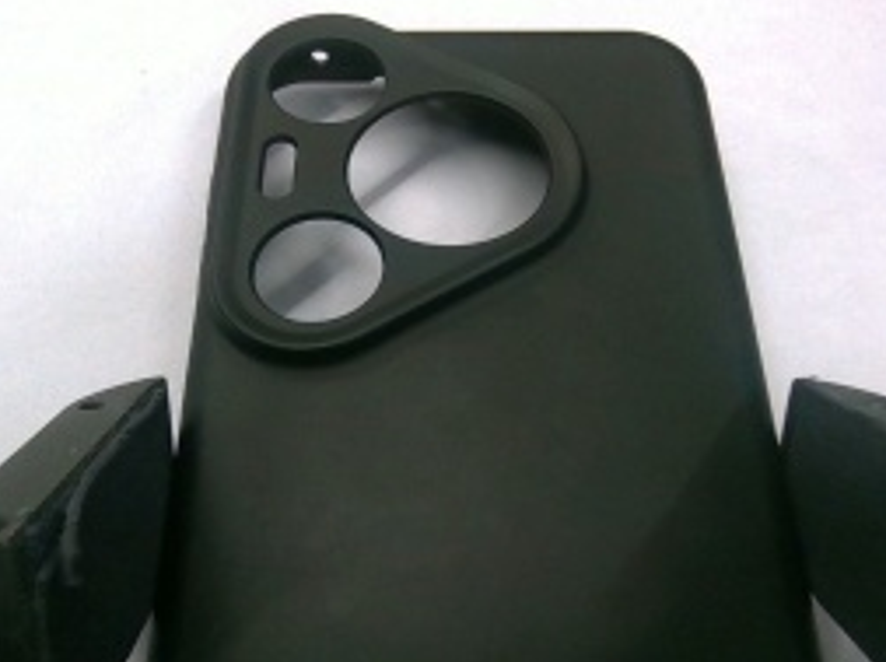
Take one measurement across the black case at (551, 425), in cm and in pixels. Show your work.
Actual size ~ 6.9 cm
Endpoints: (183, 425), (772, 425)
Apparent size = 772 - 183 = 589 px
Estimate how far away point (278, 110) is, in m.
0.106
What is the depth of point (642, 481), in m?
0.085
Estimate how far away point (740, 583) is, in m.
0.081
